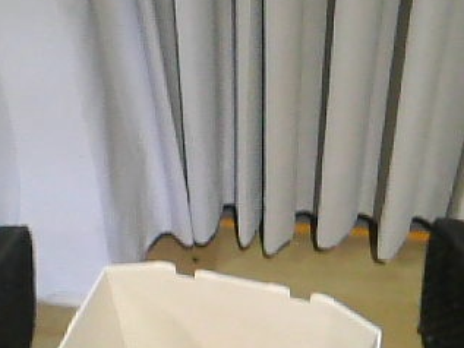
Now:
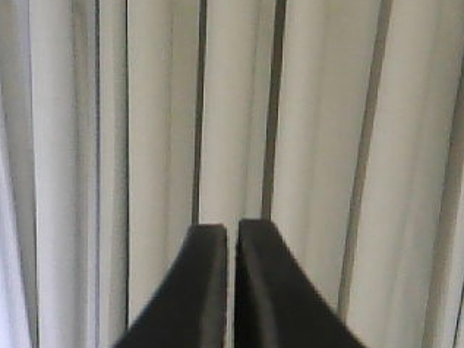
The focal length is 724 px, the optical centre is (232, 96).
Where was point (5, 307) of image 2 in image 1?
[152, 111]
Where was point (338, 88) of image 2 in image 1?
out of view
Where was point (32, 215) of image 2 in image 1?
[174, 30]
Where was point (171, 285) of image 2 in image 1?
on the gripper
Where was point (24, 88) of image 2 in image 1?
out of view
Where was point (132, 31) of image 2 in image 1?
out of view
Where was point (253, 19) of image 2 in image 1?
out of view
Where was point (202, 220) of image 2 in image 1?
[337, 37]
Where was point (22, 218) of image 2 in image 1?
[164, 32]
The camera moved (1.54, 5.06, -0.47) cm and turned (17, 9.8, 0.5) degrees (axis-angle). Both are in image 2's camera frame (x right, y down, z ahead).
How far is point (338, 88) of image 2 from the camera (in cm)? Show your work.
Match in image 1: out of view, so can't triangulate
Depth ~ 106.0 cm
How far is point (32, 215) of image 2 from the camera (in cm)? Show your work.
Match in image 1: (174, 30)
Lens distortion: small
With the camera's turn undone = (174, 30) rotated by (-17, -9.8, -0.5) degrees = (44, 250)
Shift in y = 250 - 215 = 35 px
Pixels from centre = 250 - 96 = 154 px
Depth = (focal length * move down - pixels from centre * move ahead) / shift = (724 * 5.06 - 154 * (-0.47)) / 35 = (3663.44 - (-72.38)) / 35 = 3735.82 / 35 = 106.7 cm
